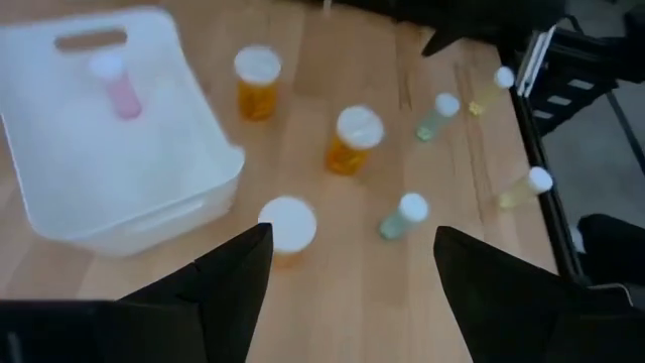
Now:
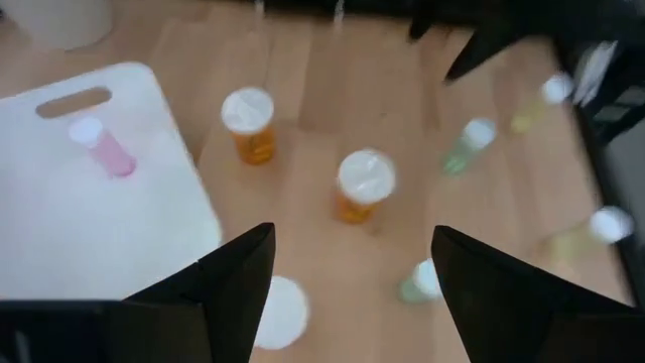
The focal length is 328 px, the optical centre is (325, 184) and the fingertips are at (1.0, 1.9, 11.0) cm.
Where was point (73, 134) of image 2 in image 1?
[93, 68]
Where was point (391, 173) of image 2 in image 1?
[380, 126]
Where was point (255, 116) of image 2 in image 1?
[265, 71]
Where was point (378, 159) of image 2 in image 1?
[369, 113]
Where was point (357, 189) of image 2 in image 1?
[353, 135]
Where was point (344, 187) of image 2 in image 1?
[341, 133]
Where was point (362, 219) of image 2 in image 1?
[351, 171]
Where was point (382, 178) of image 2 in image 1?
[373, 128]
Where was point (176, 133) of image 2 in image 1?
[194, 77]
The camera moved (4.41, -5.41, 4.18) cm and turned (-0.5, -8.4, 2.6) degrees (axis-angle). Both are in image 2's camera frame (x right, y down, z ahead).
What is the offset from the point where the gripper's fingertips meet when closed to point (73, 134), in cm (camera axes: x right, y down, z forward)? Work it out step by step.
Match in image 1: (93, 68)
Lens distortion: small
Without the rotation = (93, 68) rotated by (0.5, 8.4, -2.6) degrees = (154, 84)
Parallax in x = 154 − 73 = 81 px
Pixels from centre = 154 − 325 = -171 px
Depth = (focal length × move right − pixels from centre × move ahead) / parallax = (328 × 4.41 − (-171) × 4.18) / 81 = (1446.48 − (-714.78)) / 81 = 2161.26 / 81 = 26.7 cm
Right of the camera ≈ -20.9 cm
Down from the camera ≈ -4.1 cm
From the fingertips = (right, down, depth) − fingertips = (-20.9, -4.1, 26.7) − (1.0, 1.9, 11.0) = (-21.9, -6.0, 15.7) cm
Between the fingers? no
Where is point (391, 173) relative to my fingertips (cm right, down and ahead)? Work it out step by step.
Match in image 1: (380, 126)
Lens distortion: small
Without the rotation = (380, 126) rotated by (0.5, 8.4, -2.6) degrees = (428, 117)
Parallax in y = 117 − 173 = -56 px
Pixels from centre = 117 − 184 = -67 px
Depth = (focal length × move down − pixels from centre × move ahead) / parallax = (328 × (-5.41) − (-67) × 4.18) / (-56) = (-1774.48 − (-280.06)) / (-56) = -1494.42 / (-56) = 26.7 cm
Right of the camera = (x − centre x) × depth / focal length = (391 − 325) × 26.7 / 328 = 5.4 cm
Down from the camera = (y − centre y) × depth / focal length = (173 − 184) × 26.7 / 328 = -0.9 cm
From the fingertips = (right, down, depth) − fingertips = (5.4, -0.9, 26.7) − (1.0, 1.9, 11.0) = (4.4, -2.8, 15.7) cm
Between the fingers? no
